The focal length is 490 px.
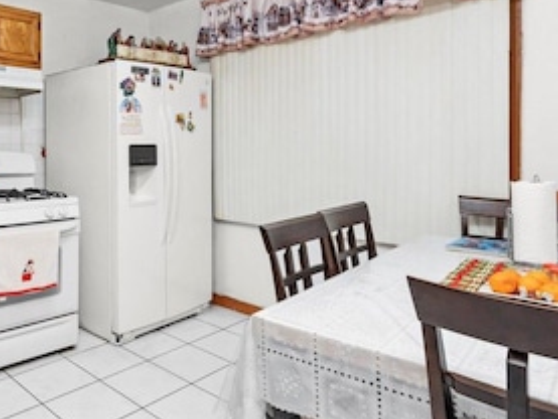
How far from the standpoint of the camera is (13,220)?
7.93 feet

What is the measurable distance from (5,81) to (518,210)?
99.8 inches

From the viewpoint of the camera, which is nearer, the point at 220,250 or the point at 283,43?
the point at 283,43

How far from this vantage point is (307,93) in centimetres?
324

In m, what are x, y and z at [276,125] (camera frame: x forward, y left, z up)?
(3.38, 0.05, 0.57)

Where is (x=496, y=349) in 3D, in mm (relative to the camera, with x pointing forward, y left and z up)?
(1282, -425, -283)

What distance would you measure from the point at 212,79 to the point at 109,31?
104cm

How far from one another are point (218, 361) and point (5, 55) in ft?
7.31

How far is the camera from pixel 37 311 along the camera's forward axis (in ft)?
8.53

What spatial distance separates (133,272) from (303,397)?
1983 mm

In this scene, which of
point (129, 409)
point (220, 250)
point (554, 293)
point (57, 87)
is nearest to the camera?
point (554, 293)

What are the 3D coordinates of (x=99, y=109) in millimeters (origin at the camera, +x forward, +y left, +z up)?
(2850, 1120, 616)

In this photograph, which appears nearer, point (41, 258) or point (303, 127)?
point (41, 258)

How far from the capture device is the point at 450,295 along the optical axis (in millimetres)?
974

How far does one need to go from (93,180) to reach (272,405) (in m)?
2.08

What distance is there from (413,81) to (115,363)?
2253 millimetres

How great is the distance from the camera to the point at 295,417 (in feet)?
4.52

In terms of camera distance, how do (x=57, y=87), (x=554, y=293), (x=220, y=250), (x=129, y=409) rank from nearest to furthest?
1. (x=554, y=293)
2. (x=129, y=409)
3. (x=57, y=87)
4. (x=220, y=250)

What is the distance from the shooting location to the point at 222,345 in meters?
3.19

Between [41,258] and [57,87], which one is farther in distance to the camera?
[57,87]

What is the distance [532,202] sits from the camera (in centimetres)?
188

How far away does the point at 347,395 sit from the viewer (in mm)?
1266

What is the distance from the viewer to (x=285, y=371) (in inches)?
52.6
